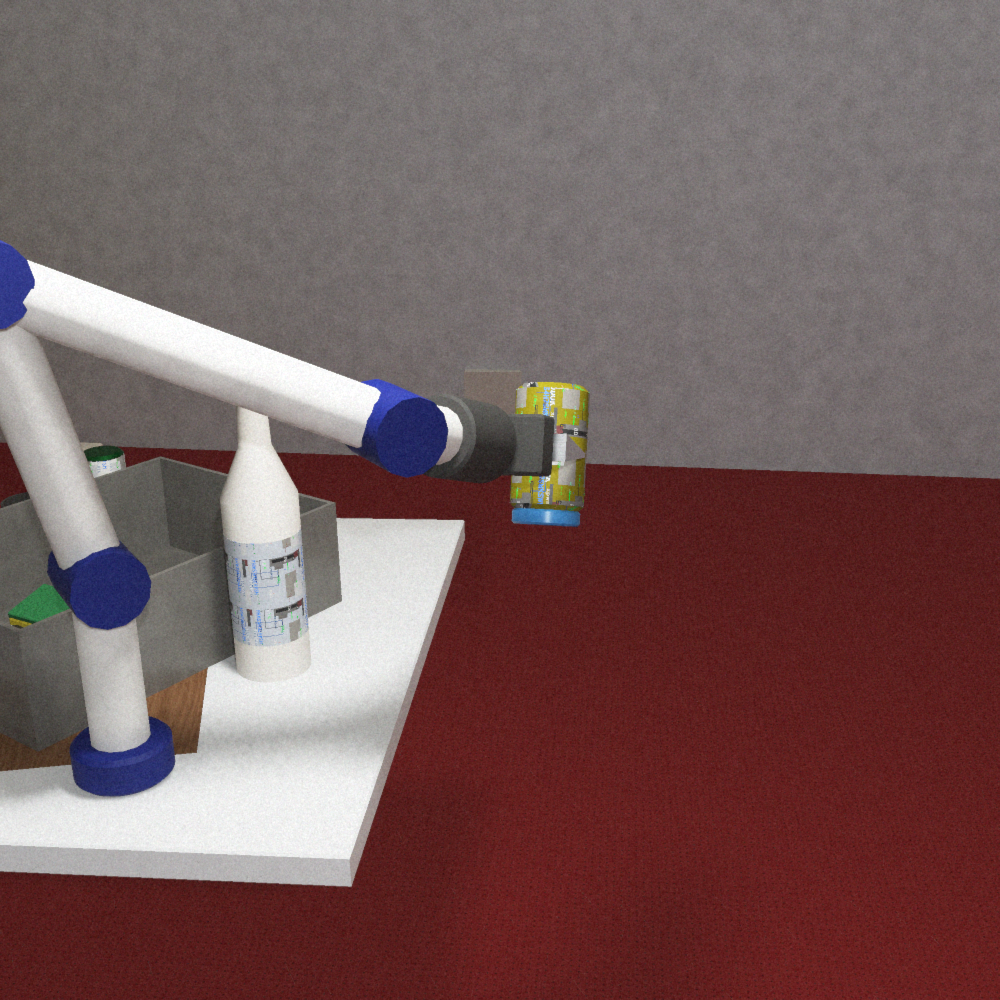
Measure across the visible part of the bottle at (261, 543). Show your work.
Actual size ~ 7.4 cm
Endpoints: (224, 546), (301, 540)
Apparent size = sqrt((301 - 224)**2 + (546 - 540)**2) = 77 px
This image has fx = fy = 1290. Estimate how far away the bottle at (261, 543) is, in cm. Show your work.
Distance = focal length * actual size / apparent size = 1290 * 7.4 / 77 = 124.0 cm
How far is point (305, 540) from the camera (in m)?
1.401
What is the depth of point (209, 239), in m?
4.496
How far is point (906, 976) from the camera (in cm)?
206.0
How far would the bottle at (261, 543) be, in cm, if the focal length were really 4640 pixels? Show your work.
Distance = focal length * actual size / apparent size = 4640 * 7.4 / 77 = 445.9 cm
